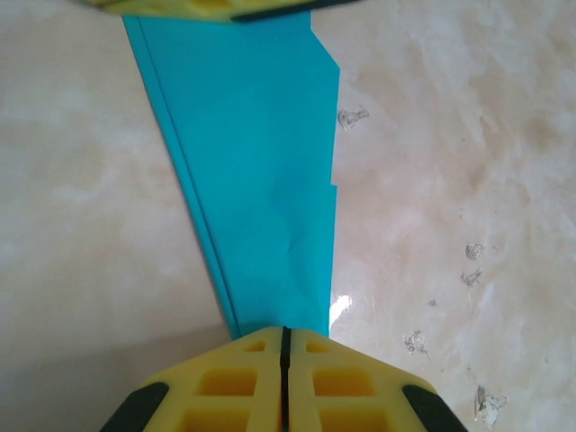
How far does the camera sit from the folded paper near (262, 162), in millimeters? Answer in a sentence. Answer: The folded paper near (262, 162) has a depth from the camera of 95 mm.
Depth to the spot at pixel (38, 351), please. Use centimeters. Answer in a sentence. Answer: The spot at pixel (38, 351) sits 7.1 cm from the camera.
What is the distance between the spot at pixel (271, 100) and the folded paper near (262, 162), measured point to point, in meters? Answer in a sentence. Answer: The straight-line distance between the spot at pixel (271, 100) and the folded paper near (262, 162) is 0.019 m.
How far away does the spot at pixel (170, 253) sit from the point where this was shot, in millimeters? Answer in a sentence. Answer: From the viewpoint of this photo, the spot at pixel (170, 253) is 84 mm away.
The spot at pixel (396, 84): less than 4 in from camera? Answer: Nope.
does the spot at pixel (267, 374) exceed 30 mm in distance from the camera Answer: Yep.
